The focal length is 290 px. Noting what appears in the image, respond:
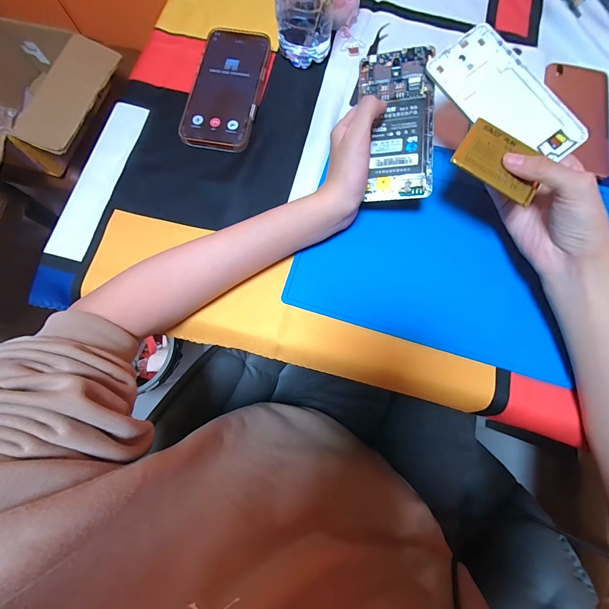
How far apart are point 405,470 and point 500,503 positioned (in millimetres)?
208

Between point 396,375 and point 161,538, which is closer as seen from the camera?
point 161,538

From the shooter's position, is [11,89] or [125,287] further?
[11,89]

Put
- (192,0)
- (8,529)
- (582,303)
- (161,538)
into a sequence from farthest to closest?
1. (192,0)
2. (582,303)
3. (161,538)
4. (8,529)

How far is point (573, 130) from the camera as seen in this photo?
0.841 feet

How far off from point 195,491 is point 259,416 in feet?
0.438

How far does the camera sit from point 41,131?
0.572m

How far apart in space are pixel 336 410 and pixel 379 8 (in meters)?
0.587

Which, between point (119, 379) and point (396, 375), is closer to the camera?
point (119, 379)

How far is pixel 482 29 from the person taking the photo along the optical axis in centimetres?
26.8

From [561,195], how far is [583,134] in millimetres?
84

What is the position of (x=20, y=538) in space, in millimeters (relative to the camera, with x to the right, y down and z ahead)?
(-125, 103, 127)

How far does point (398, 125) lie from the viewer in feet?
0.923

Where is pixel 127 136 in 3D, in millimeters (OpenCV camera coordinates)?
(-216, -205, 351)

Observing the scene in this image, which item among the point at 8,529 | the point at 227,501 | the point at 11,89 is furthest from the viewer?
the point at 11,89

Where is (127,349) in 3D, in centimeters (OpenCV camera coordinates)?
(-15.4, 3.9, 25.2)

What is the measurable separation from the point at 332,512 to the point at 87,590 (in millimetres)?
249

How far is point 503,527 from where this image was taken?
0.475 metres

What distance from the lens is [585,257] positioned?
0.234m

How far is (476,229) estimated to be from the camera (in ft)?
1.020

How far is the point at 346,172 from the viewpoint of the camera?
25.7cm

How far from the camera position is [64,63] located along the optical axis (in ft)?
1.960

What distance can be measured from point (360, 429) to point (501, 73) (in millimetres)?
483
